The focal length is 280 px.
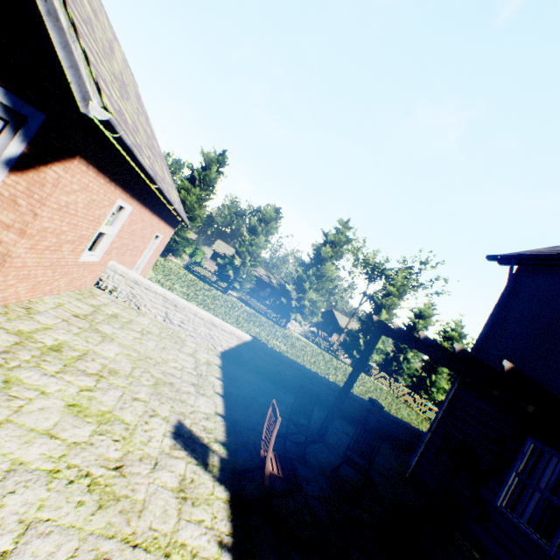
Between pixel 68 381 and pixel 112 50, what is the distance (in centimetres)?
814

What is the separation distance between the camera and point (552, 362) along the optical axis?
20.5 feet

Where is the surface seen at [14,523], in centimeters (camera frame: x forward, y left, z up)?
(199, 189, -173)

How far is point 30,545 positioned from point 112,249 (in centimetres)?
672

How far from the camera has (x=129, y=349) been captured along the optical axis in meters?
5.46

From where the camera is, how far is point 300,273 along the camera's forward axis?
97.1ft

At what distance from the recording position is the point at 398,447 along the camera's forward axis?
998cm

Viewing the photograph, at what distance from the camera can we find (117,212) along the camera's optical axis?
34.2 metres

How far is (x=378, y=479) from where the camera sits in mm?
6363

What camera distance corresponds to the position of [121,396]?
3.97 metres

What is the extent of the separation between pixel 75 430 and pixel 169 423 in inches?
49.1

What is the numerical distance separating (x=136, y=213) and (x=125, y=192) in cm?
147

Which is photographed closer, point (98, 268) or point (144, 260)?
point (98, 268)

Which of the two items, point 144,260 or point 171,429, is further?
point 144,260

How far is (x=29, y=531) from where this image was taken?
78.7 inches

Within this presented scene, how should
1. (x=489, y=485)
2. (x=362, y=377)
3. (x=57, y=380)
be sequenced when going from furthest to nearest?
(x=362, y=377)
(x=489, y=485)
(x=57, y=380)

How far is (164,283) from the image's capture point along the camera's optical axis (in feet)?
48.5

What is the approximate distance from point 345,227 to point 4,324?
29.6 m

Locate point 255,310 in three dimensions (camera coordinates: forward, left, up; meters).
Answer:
(31.58, 2.71, -3.40)

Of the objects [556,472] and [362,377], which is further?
[362,377]

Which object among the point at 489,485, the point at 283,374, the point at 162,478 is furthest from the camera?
the point at 283,374

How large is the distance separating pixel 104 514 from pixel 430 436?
8094 millimetres

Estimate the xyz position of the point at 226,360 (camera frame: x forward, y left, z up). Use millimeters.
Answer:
(8234, 1583, -2355)
